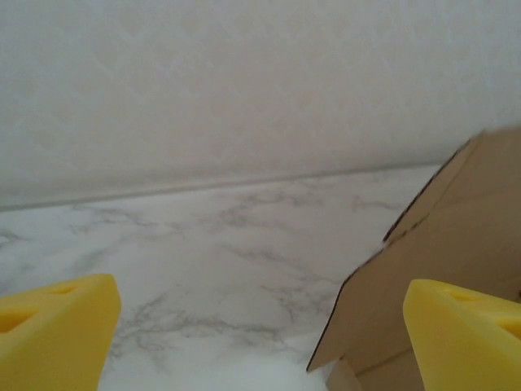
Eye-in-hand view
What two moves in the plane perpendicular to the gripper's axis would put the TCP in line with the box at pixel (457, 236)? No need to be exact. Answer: 11cm right, 4cm down
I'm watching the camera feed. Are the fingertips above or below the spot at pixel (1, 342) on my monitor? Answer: above
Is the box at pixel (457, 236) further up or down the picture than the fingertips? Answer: up
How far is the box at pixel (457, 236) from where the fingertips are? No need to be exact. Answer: 15cm
